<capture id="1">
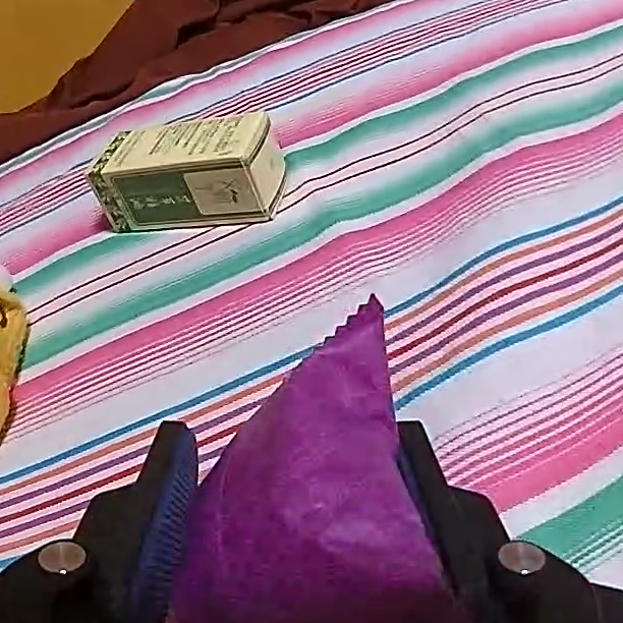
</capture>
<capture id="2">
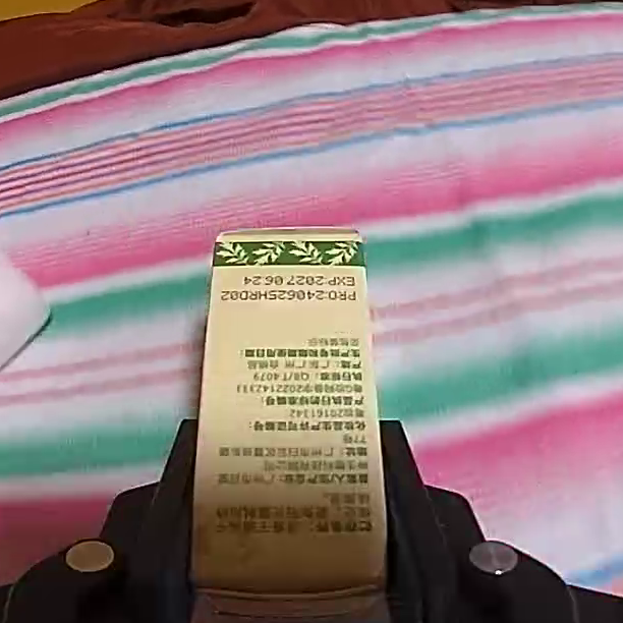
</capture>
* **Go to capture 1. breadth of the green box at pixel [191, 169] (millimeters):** 42
